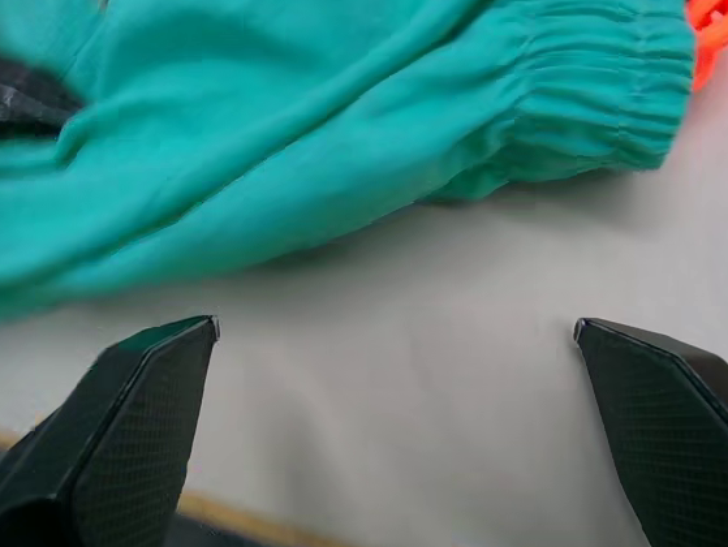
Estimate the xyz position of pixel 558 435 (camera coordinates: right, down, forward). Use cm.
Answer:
(4.0, 3.4, 10.3)

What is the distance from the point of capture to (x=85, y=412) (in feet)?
0.21

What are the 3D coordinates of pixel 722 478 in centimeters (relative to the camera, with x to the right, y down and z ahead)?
(4.5, 2.6, 6.2)

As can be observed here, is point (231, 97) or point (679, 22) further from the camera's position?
point (231, 97)

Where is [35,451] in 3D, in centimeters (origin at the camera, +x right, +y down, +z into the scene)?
(-3.8, 2.1, 5.9)

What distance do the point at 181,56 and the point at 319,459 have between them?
0.12m

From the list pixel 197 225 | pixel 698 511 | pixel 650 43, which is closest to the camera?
pixel 698 511

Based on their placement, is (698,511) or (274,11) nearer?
(698,511)

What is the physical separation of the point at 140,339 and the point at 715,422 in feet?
0.28

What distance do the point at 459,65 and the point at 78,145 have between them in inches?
5.34

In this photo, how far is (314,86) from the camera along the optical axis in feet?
0.42

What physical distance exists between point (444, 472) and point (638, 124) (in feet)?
0.26

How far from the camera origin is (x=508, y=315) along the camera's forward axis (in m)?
0.12

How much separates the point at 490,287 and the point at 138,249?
0.09 meters

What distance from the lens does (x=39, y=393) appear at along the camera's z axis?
0.573 feet

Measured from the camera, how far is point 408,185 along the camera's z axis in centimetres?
10.6

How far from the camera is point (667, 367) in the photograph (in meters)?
0.07

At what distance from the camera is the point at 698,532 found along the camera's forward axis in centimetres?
6.6

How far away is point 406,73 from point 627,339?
6.5 centimetres

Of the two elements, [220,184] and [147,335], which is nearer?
[147,335]

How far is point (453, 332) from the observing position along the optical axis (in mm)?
118

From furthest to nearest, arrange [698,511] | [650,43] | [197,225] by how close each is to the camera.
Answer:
[197,225], [650,43], [698,511]

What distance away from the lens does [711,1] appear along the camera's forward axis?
4.05 inches
